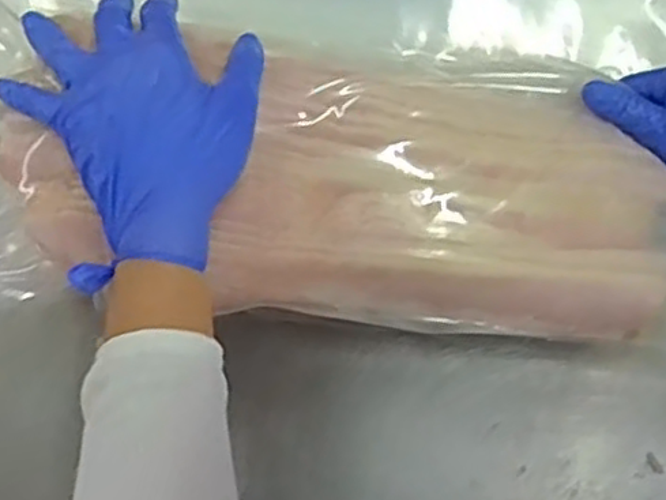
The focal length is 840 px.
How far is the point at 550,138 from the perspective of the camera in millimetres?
464

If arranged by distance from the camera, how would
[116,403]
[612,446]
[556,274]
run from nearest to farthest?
[116,403] → [556,274] → [612,446]

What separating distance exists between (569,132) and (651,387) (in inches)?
6.54

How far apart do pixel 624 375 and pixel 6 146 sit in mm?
380

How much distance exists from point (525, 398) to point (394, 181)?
161mm

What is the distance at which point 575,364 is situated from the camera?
1.667ft

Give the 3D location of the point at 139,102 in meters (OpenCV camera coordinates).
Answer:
(-0.091, -0.068, 0.399)

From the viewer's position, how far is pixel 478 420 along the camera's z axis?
0.50 m

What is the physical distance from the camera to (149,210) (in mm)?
389

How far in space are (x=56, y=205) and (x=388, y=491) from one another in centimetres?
24.6

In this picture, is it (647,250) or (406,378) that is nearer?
(647,250)

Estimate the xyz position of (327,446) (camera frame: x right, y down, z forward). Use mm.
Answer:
(-3, 118, 496)

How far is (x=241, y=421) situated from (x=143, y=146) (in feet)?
0.60

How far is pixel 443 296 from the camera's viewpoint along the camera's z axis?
0.44m

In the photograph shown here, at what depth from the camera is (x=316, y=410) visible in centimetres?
50.2

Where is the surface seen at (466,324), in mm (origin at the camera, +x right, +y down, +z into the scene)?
(72, 41, 446)

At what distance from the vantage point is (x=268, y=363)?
1.658 ft

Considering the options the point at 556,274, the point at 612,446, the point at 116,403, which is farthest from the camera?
the point at 612,446

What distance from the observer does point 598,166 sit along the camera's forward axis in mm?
463

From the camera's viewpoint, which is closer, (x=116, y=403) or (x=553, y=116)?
(x=116, y=403)

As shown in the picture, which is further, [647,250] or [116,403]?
[647,250]

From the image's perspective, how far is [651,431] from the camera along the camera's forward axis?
50.1cm

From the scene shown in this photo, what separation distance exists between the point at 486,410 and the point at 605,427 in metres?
0.07
